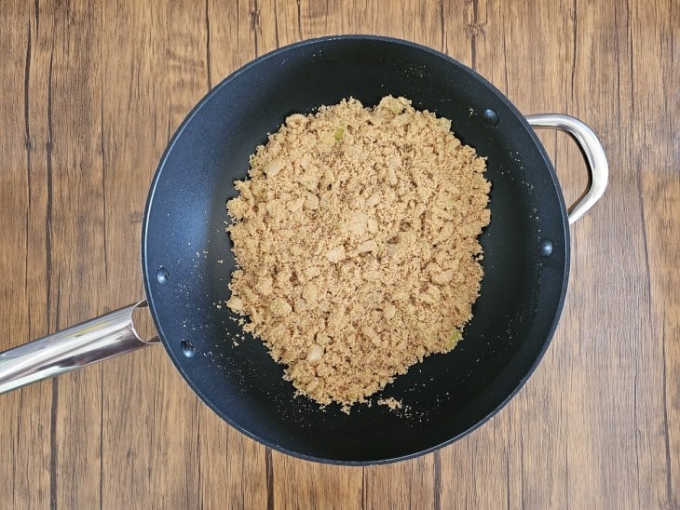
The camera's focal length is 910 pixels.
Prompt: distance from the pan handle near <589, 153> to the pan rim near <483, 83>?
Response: 0.095 metres

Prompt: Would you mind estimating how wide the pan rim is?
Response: 0.309 metres

